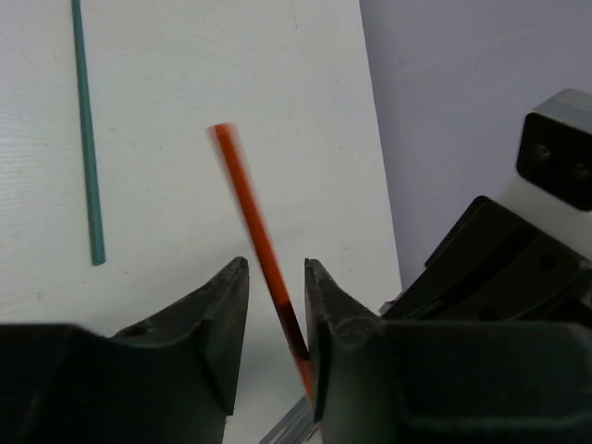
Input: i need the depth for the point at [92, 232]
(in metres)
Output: The point at [92, 232] sits about 0.240 m away.
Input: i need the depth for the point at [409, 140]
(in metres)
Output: The point at [409, 140] sits about 0.766 m away.
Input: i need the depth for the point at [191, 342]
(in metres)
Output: The point at [191, 342] sits about 0.067 m away.
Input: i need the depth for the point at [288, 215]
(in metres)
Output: The point at [288, 215] sits about 0.439 m away.
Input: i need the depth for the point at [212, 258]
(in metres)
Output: The point at [212, 258] sits about 0.330 m away.
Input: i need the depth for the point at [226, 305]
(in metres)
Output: The point at [226, 305] sits about 0.096 m away.
